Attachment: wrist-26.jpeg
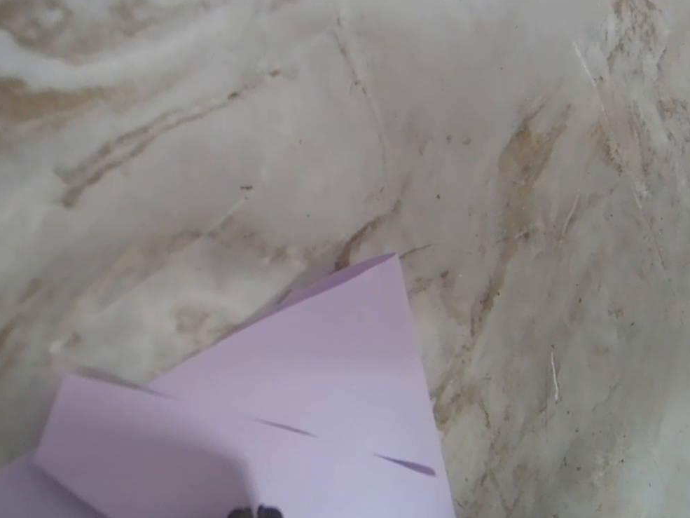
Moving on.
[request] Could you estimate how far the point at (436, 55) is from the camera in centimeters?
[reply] Maybe 14.2 cm.
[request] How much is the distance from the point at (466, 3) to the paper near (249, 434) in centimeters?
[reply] It comes to 13.2 cm.
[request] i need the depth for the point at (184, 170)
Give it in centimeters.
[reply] Around 8.7 cm.
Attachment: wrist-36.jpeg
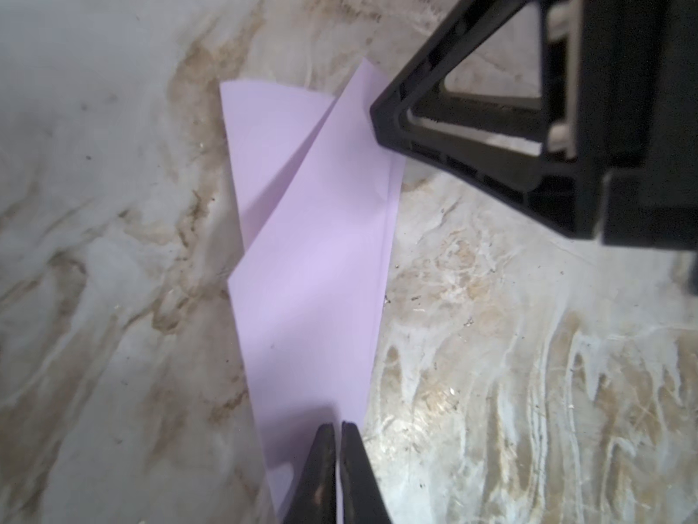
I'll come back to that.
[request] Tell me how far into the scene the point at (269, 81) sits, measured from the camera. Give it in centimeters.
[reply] 12.0 cm or so.
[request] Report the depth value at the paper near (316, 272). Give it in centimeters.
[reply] Its depth is about 11.0 cm.
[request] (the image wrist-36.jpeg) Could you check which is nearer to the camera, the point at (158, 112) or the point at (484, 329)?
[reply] I'd say the point at (158, 112).
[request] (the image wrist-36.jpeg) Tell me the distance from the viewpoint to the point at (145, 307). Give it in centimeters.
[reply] About 9.6 cm from the camera.
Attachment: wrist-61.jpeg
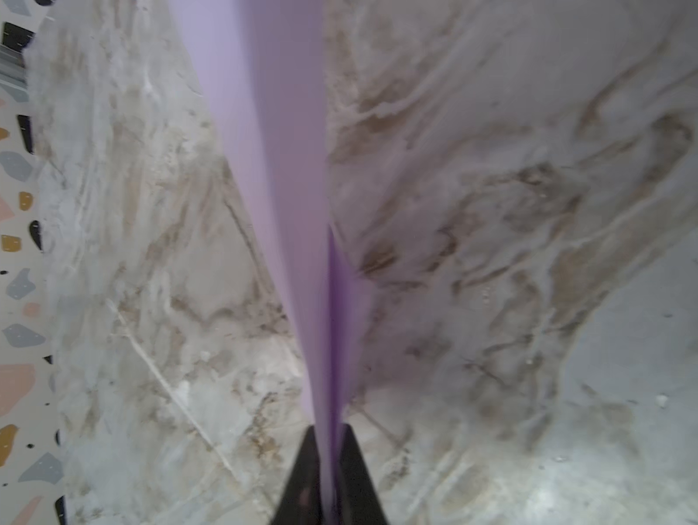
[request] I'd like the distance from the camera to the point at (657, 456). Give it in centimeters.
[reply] 9.9 cm, roughly.
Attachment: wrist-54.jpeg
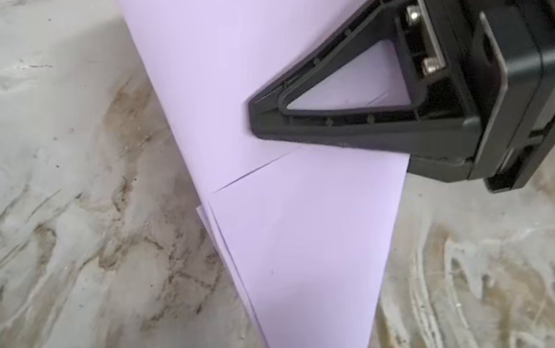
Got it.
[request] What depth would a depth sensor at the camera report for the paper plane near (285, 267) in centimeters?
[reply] It's 15.9 cm away.
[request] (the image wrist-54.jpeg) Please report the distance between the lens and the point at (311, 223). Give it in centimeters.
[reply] Around 16.3 cm.
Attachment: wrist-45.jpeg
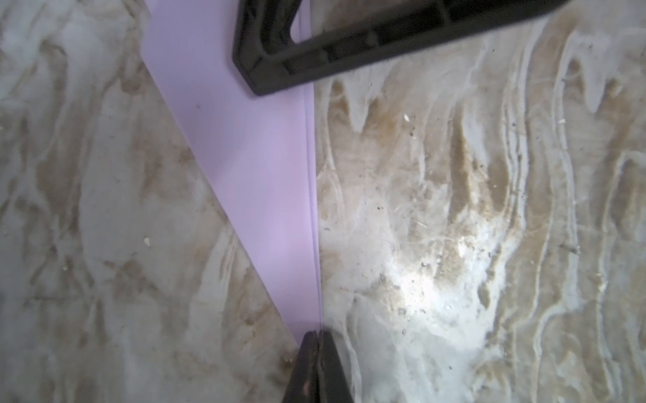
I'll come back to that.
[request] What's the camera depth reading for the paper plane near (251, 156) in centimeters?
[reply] About 9.7 cm.
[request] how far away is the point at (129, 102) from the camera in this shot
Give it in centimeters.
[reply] The camera is 9.7 cm from the point at (129, 102).
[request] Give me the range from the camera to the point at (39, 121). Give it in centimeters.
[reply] The depth is 9.6 cm.
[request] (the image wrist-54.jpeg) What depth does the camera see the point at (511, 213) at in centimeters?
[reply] 26.9 cm.
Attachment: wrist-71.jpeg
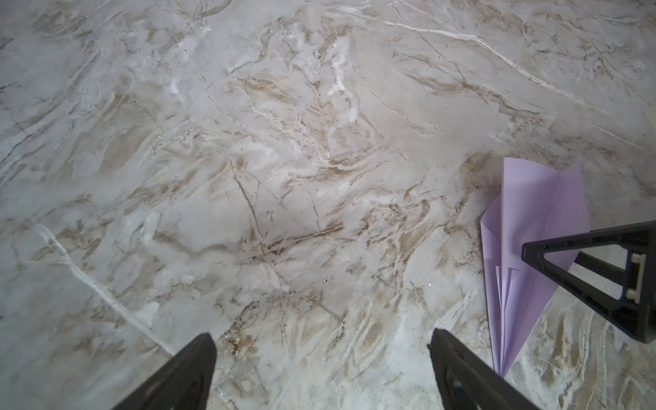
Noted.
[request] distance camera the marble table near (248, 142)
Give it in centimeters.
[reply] The marble table near (248, 142) sits about 26.0 cm away.
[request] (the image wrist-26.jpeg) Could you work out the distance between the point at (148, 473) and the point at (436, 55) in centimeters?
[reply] Somewhere around 12.5 cm.
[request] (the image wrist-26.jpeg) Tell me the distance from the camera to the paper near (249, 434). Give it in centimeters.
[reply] 9.5 cm, roughly.
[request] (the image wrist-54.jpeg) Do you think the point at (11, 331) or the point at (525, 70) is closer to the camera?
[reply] The point at (525, 70) is closer to the camera.
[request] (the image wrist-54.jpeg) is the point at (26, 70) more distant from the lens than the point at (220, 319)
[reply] Yes
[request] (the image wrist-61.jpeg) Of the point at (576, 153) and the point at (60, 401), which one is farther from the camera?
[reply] The point at (60, 401) is further away.
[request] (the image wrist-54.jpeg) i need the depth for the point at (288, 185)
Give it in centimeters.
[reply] The depth is 16.8 cm.
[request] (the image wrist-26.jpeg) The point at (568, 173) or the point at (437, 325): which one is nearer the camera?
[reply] Going with the point at (437, 325).
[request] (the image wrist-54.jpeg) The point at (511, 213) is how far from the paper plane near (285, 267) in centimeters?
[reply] Best guess: 17.1 cm.
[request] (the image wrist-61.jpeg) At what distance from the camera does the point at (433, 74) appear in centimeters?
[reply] The point at (433, 74) sits about 13.7 cm away.
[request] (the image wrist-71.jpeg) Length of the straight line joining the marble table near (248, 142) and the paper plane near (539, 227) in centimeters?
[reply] I get 31.1 cm.
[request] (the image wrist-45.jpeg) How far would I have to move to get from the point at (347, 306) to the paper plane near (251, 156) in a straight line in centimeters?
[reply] Around 7.0 cm.
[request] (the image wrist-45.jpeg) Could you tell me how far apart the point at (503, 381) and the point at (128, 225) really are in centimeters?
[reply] approx 16.8 cm
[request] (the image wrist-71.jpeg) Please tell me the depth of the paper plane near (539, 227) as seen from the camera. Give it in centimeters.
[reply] Looks like 22.6 cm.
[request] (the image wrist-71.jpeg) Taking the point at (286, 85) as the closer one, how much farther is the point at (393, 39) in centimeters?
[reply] I'd say 4.6 cm.
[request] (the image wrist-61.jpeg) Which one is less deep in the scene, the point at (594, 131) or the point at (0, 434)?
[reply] It looks like the point at (594, 131) is nearer.
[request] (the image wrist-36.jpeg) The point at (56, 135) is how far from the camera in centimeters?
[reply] Somewhere near 9.7 cm.
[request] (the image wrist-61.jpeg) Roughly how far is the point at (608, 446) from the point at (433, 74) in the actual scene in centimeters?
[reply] roughly 15.0 cm
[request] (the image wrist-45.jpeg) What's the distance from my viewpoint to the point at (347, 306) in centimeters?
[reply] Around 9.6 cm.
